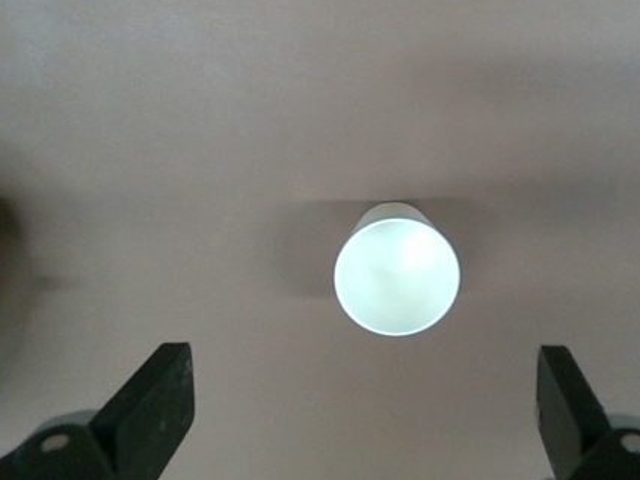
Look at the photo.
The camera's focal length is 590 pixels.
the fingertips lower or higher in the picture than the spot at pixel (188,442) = higher
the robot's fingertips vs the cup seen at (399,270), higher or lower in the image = lower
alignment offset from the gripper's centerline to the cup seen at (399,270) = right 0.008 metres / down 0.032 metres
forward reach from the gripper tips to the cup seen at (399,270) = 0.216 metres
